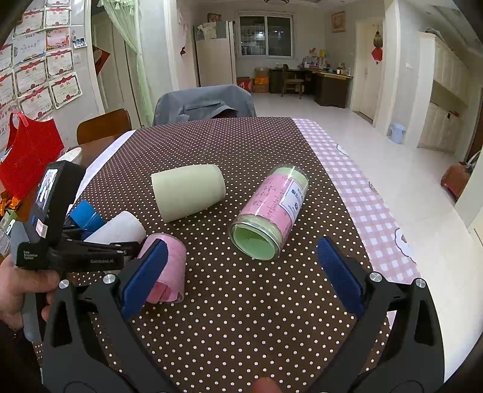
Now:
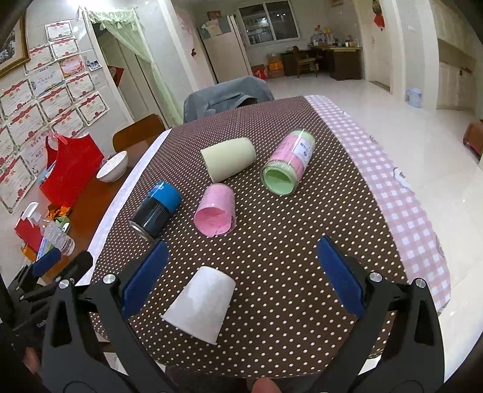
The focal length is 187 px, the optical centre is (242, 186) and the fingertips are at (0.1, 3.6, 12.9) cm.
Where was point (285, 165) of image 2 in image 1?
[267, 225]
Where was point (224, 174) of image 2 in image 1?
[179, 212]
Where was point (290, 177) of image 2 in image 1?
[273, 243]
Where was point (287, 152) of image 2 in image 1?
[274, 204]
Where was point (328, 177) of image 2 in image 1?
[319, 237]
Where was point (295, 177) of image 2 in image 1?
[279, 243]
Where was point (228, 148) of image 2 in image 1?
[190, 178]
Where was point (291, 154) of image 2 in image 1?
[279, 207]
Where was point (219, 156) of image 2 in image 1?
[175, 188]
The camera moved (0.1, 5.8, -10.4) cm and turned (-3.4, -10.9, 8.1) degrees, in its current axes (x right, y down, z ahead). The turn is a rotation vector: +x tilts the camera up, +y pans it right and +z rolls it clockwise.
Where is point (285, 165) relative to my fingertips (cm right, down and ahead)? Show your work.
Match in image 1: (267, 225)
Lens distortion: small
With the camera's turn undone = (267, 225) rotated by (3.4, 10.9, -8.1) degrees = (309, 209)
Parallax in y = 209 - 165 = 44 px
Pixels from centre = 209 - 186 = 23 px
Depth = (focal length × move down - pixels from centre × move ahead) / parallax = (187 × 5.8 - 23 × (-10.4)) / 44 = (1084.6 - (-239.2)) / 44 = 1323.8 / 44 = 30.1 cm
Right of the camera ≈ 7.0 cm
Down from the camera ≈ -3.5 cm
From the fingertips = (right, down, depth) - fingertips = (7.0, -3.5, 30.1) - (0.1, 3.6, 12.9) = (6.9, -7.1, 17.2) cm
If I closed now, would that point be between the fingertips? no
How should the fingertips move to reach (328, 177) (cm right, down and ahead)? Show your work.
Match in image 1: (319, 237)
Lens distortion: small
With the camera's turn undone = (319, 237) rotated by (3.4, 10.9, -8.1) degrees = (370, 215)
Parallax in x = 370 - 328 = 42 px
Pixels from centre = 370 - 242 = 128 px
Depth = (focal length × move right - pixels from centre × move ahead) / parallax = (187 × 0.1 - 128 × (-10.4)) / 42 = (18.7 - (-1331.2)) / 42 = 1349.9 / 42 = 32.1 cm
Right of the camera ≈ 15.9 cm
Down from the camera ≈ -1.8 cm
From the fingertips = (right, down, depth) - fingertips = (15.9, -1.8, 32.1) - (0.1, 3.6, 12.9) = (15.8, -5.4, 19.2) cm
If I closed now, would that point be between the fingertips? no
